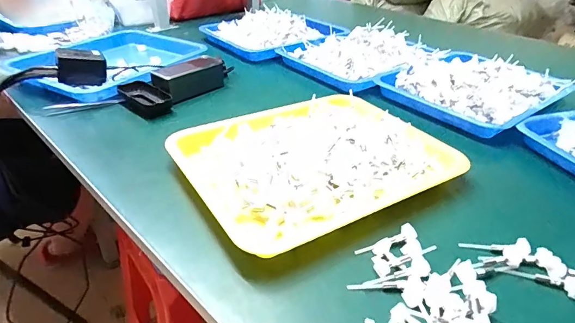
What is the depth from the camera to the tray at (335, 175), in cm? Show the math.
Edges: (236, 246), (460, 150)
Actual size across the line of sight ~ 32.0 cm
Size in pixels = sqrt((460 - 236)**2 + (246 - 150)**2) = 244 px
Focal length ~ 390 px
Distance from the camera = focal length * actual size / size in pixels = 390 * 32.0 / 244 = 51.1 cm
